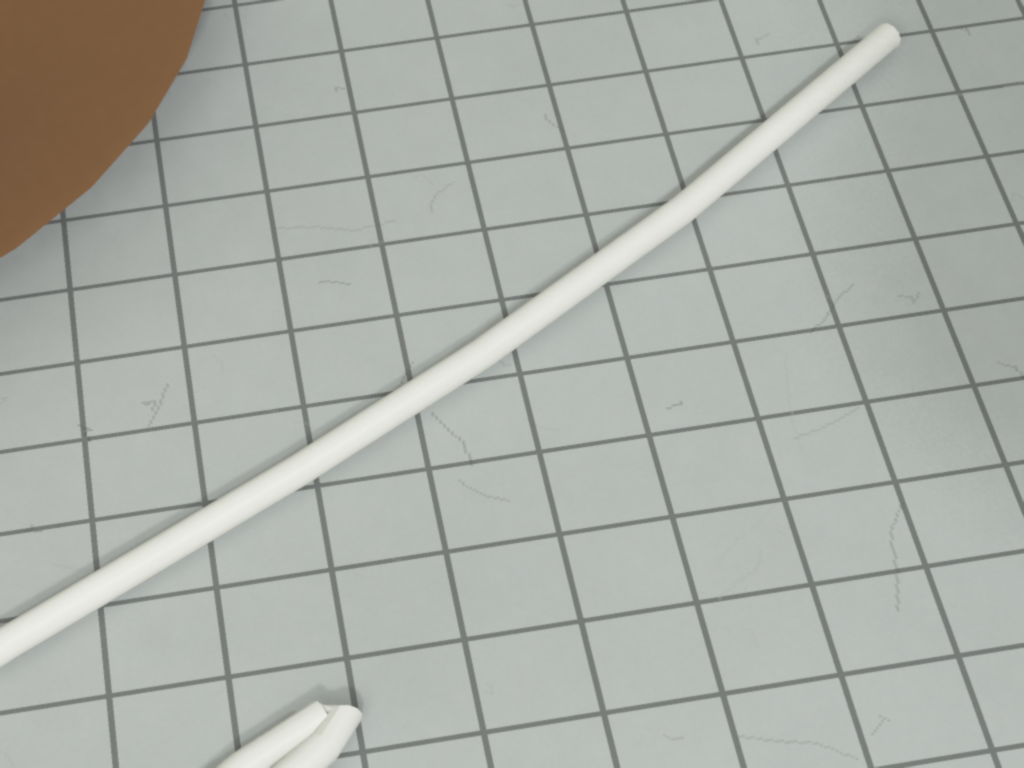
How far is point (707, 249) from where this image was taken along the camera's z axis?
0.511m

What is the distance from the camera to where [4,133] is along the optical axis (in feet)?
1.723

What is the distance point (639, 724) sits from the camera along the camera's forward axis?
43.9cm

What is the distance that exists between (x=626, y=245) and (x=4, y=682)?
133 mm

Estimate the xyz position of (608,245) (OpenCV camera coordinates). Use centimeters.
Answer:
(1.7, -2.4, 50.6)

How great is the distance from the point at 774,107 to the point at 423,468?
0.109 metres

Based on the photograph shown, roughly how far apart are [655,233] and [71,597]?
12.4 cm

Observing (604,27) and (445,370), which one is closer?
(445,370)

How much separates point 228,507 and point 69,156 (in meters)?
0.081

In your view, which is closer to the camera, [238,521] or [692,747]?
[692,747]

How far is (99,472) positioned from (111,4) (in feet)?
0.353

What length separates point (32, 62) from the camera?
1.775 feet

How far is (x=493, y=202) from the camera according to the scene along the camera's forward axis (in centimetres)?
52.2

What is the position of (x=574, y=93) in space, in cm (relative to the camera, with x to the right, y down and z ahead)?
(1.2, -5.4, 54.3)

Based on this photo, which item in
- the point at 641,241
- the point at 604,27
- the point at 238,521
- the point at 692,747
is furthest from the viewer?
the point at 604,27

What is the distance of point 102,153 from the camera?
0.507 metres

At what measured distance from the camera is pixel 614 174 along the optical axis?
52.6cm

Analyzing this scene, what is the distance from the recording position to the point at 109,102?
52.0 cm

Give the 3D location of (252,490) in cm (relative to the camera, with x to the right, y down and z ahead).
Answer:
(-4.2, 1.7, 46.8)

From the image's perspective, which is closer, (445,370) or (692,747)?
(692,747)

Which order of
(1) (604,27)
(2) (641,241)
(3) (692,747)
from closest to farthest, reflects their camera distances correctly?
(3) (692,747) < (2) (641,241) < (1) (604,27)

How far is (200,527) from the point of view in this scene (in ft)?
1.521

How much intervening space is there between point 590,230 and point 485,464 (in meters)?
0.059
